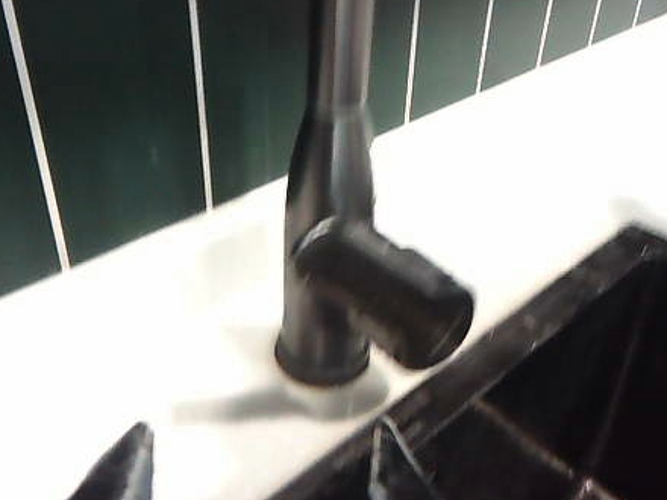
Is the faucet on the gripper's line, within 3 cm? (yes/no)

No

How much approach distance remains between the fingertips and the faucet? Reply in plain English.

11.4 cm ahead.

